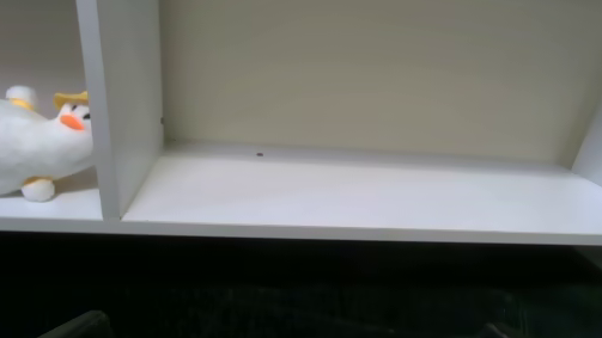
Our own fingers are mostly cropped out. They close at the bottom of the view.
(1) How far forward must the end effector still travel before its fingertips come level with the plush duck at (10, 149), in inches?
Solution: 7.6 inches.
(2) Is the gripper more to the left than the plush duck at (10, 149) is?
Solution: No.
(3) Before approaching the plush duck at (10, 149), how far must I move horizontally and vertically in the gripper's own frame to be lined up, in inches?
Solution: Left 8.6 inches / down 1.1 inches.
